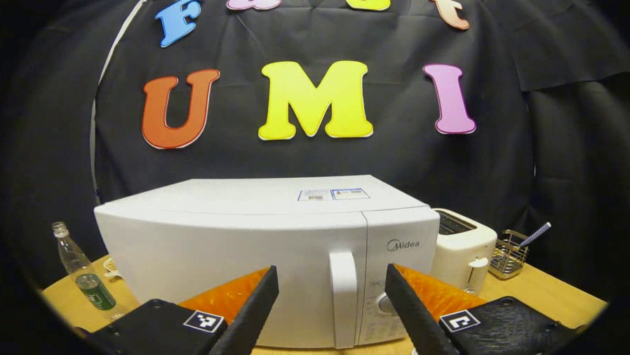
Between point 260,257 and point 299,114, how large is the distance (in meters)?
0.527

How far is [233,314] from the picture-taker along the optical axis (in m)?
0.085

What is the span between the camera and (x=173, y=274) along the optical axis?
0.567 ft

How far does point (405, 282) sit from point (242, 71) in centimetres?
70.9

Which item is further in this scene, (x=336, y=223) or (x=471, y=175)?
(x=471, y=175)

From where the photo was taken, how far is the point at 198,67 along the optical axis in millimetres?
580

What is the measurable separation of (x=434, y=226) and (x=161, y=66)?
0.906m

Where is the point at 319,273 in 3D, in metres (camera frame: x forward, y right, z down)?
(0.170, 0.002, 0.090)

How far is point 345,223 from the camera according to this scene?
0.164 m

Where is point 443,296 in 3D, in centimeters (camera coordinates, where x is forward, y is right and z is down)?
(8.9, 6.6, 7.3)

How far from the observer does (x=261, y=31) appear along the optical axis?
576 millimetres

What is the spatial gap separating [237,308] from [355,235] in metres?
0.105

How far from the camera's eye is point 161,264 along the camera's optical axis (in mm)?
172

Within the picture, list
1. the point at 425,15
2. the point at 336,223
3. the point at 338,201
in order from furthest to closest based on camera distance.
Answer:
1. the point at 425,15
2. the point at 338,201
3. the point at 336,223

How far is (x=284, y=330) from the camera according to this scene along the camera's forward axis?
184 mm

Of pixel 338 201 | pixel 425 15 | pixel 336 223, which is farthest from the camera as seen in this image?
pixel 425 15

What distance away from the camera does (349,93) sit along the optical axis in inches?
24.11

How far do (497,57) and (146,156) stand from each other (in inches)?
52.19

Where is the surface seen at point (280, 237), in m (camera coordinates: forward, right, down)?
(0.164, -0.027, 0.052)

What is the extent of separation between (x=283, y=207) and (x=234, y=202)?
59 mm

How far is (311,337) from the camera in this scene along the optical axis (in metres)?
0.188

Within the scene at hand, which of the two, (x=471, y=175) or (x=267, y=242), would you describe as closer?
(x=267, y=242)

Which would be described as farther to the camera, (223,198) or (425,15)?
(425,15)
